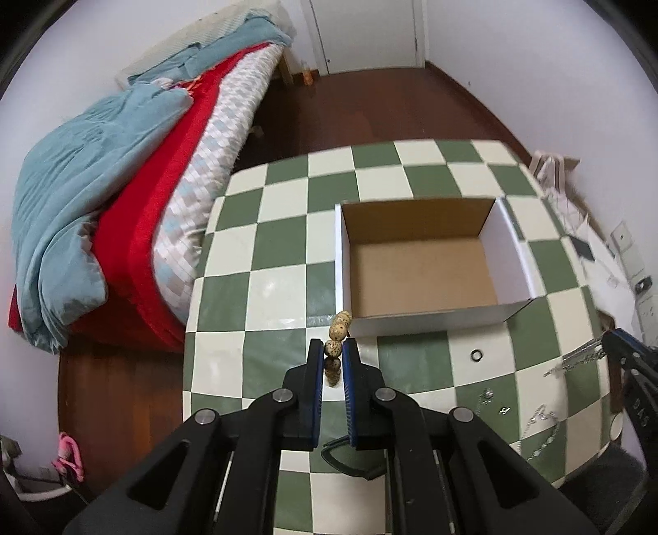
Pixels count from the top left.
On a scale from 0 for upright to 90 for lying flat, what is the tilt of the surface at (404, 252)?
Around 90 degrees.
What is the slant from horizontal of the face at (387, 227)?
Around 87 degrees.
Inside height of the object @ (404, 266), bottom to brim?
Around 6.9 cm.
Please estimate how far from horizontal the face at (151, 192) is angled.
Around 7 degrees.
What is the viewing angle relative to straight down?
Around 30 degrees.
